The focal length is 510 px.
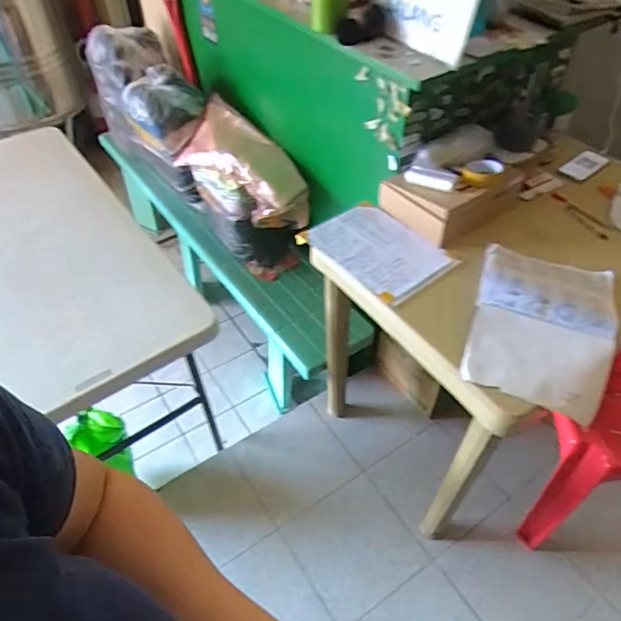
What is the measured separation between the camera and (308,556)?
1346mm

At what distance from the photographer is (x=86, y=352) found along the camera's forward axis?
45.31 inches

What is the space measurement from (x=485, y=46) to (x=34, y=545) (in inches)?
42.93

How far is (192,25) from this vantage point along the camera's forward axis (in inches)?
58.63

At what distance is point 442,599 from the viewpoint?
49.71 inches

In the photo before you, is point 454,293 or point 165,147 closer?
point 454,293

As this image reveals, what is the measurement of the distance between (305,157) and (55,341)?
102.5cm

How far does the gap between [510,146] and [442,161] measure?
20.3 cm

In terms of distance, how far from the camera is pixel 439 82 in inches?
39.14

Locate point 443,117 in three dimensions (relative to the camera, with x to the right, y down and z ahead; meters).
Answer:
(0.300, -0.435, 1.139)

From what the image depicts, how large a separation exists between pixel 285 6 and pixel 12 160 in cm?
92.5

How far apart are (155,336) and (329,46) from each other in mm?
740

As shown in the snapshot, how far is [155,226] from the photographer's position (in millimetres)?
2165

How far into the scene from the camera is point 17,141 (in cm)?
154.5

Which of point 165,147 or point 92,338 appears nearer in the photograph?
point 92,338

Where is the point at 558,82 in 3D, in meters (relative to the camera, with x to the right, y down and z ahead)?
(0.680, -0.626, 1.387)

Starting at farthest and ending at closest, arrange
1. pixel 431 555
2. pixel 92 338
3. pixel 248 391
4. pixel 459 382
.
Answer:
1. pixel 248 391
2. pixel 431 555
3. pixel 92 338
4. pixel 459 382

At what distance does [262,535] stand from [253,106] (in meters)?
1.305

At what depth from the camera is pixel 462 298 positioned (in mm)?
1036

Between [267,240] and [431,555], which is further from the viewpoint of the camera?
[267,240]

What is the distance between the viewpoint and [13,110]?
1958 millimetres

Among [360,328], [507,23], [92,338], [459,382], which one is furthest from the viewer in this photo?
[360,328]

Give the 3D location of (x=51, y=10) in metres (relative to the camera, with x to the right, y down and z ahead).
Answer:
(-1.167, -1.352, 2.278)
